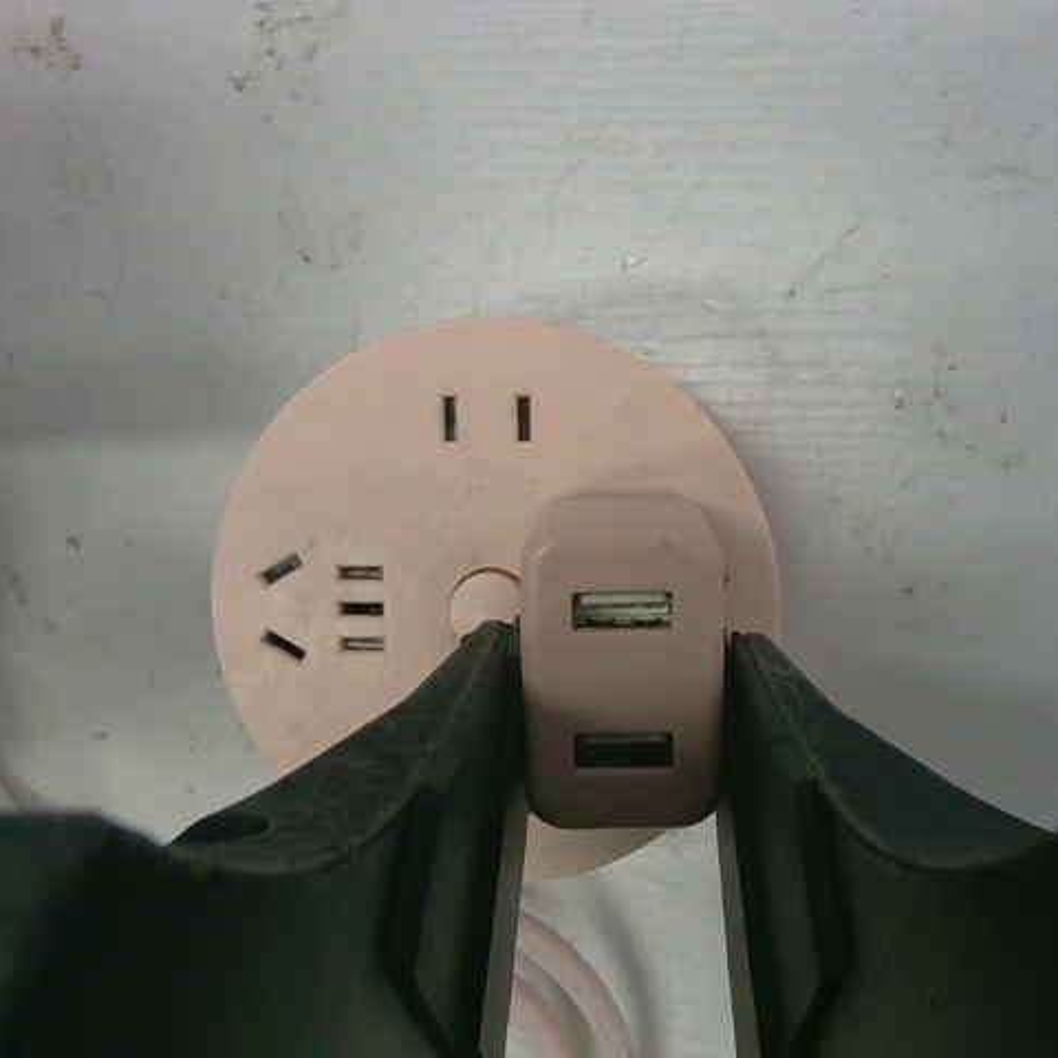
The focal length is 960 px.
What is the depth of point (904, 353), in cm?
20.1
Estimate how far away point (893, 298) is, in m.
0.201
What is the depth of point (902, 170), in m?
0.200
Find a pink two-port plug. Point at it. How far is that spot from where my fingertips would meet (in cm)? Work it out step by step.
Where the fingertips would meet: at (621, 645), depth ≈ 14.9 cm
Pink two-port plug: at (622, 563), depth ≈ 12.8 cm
Ahead = object depth - fingertip depth = 12.8 - 14.9 = -2.1 cm
Right of the fingertips ≈ 0.1 cm
Down from the fingertips ≈ -1.3 cm
Distance = sqrt(ahead^2 + right^2 + down^2) = sqrt((-2.1)^2 + 0.1^2 + (-1.3)^2) = 2.5 cm
